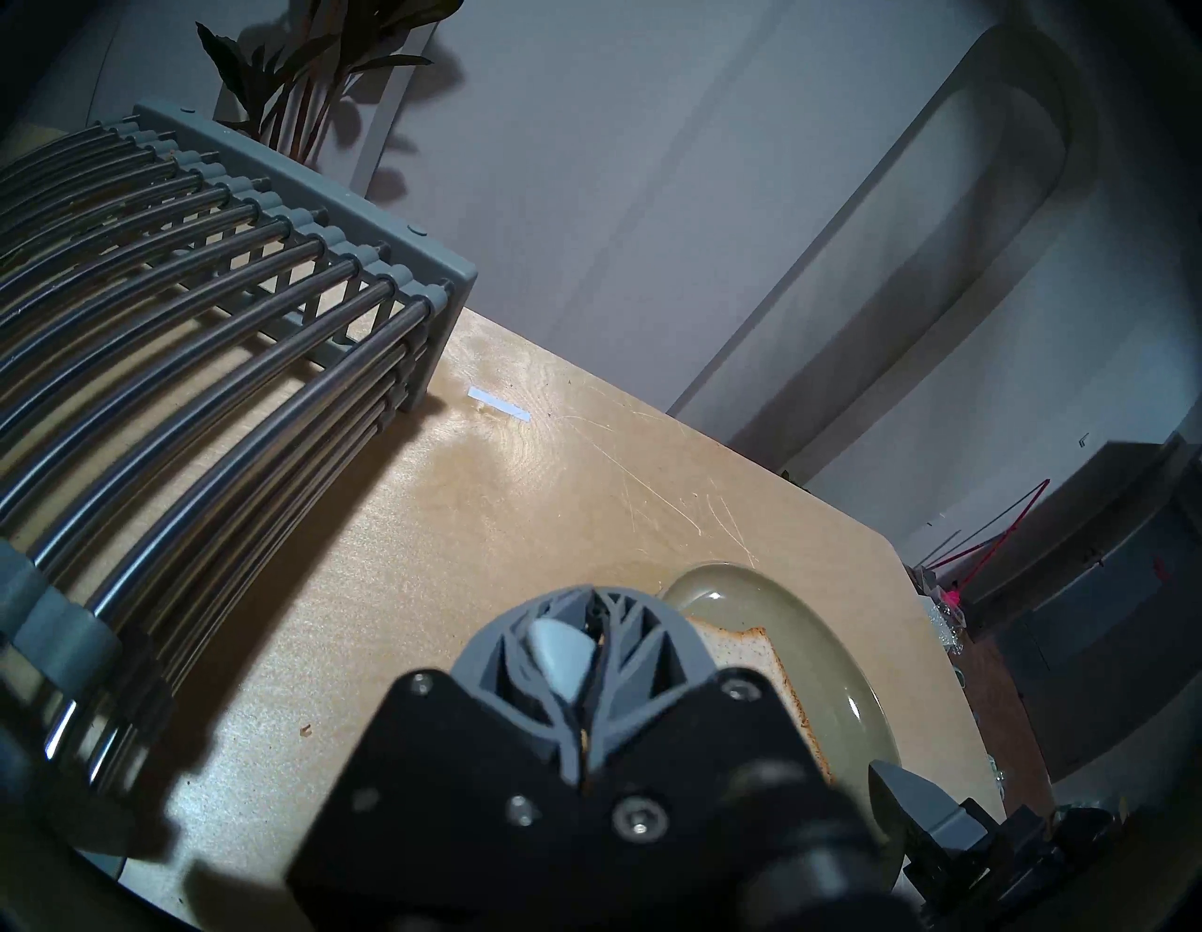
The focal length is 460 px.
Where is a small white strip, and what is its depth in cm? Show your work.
Pixel: (473, 393)
Edges: (468, 389), (530, 419)
Size in the image = √((530 − 468)² + (419 − 389)²) = 69 px
Real size ≈ 4.5 cm
Depth = focal length × real size ÷ size in the image = 460 × 4.5 ÷ 69 = 30.0 cm
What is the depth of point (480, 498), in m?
0.240
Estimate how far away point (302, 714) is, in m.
0.135
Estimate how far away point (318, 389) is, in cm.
12.5
